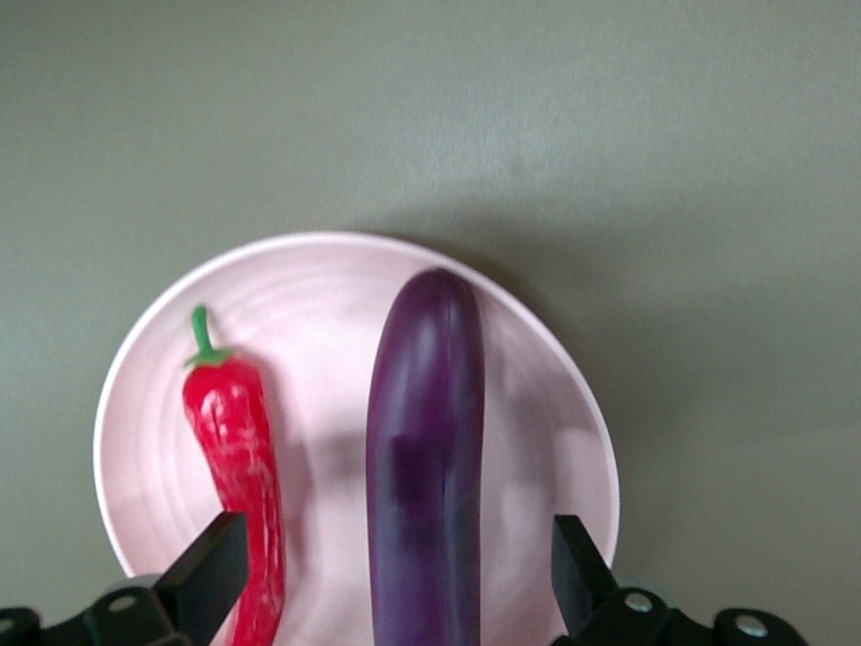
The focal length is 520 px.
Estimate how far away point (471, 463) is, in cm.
17.0
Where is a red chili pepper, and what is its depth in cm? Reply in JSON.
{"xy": [222, 390], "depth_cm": 18.8}
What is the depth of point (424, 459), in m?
0.162
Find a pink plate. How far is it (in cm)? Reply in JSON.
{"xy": [303, 302], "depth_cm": 19.1}
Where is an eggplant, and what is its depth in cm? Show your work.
Location: (425, 404)
Edge pixels: (366, 456), (480, 458)
Size in the image = √((480 - 366)² + (458 - 456)²) = 114 px
Real size ≈ 3.8 cm
Depth = focal length · real size / size in the image = 520 · 3.8 / 114 = 17.3 cm
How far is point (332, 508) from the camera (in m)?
0.213
